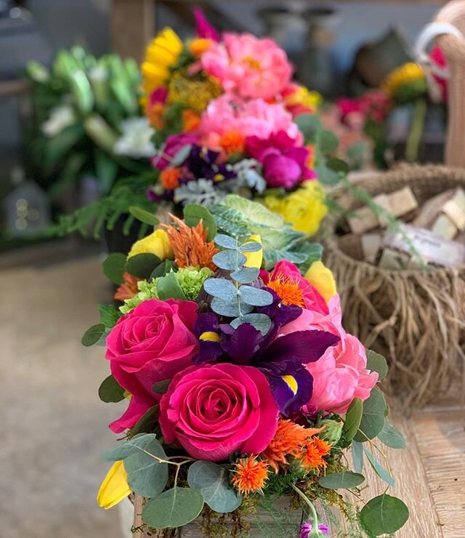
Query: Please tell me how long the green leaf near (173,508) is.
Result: 4.0 centimeters, roughly.
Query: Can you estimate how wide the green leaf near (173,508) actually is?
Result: It's about 2.4 centimeters across.
